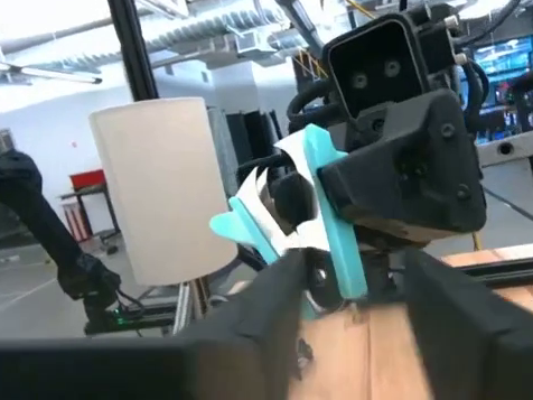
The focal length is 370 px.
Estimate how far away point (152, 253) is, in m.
0.497
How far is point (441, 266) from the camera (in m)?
0.090
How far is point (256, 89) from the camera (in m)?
5.608
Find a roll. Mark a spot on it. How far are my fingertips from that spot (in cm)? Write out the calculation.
Where the fingertips would meet: at (357, 262), depth ≈ 10.9 cm
Roll: at (151, 132), depth ≈ 46.4 cm
Forward = object depth - fingertip depth = 46.4 - 10.9 = 35.5 cm
Right of the fingertips ≈ -22.9 cm
Down from the fingertips ≈ -10.6 cm
Total distance = √(forward² + right² + down²) = √(35.5² + (-22.9)² + (-10.6)²) = 43.6 cm
